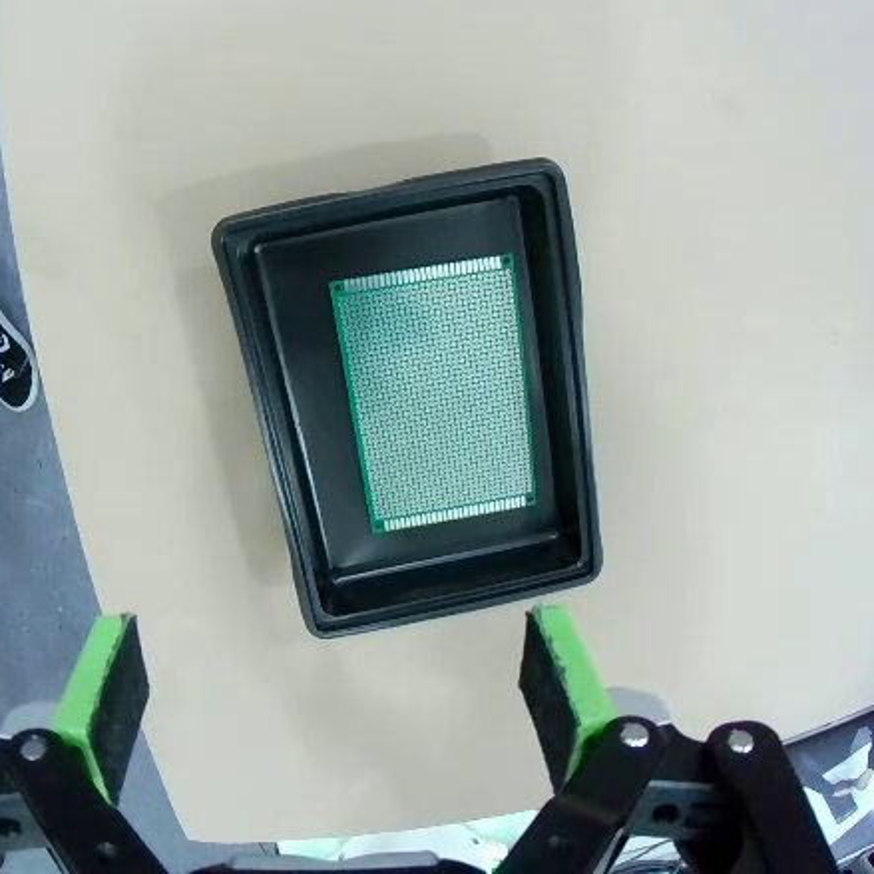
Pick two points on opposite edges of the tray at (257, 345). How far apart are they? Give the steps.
Real span ~ 13.4 cm
Edges: (261, 430), (583, 367)
Span in the image = sqrt((583 - 261)**2 + (430 - 367)**2) = 328 px
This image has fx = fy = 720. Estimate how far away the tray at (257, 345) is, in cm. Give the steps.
Distance from the camera = focal length * real span / span in the image = 720 * 13.4 / 328 = 29.4 cm
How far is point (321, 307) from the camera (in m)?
0.300
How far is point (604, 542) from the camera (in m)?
0.341
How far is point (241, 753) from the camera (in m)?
0.378
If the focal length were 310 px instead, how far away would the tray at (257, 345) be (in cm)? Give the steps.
Distance from the camera = focal length * real span / span in the image = 310 * 13.4 / 328 = 12.7 cm
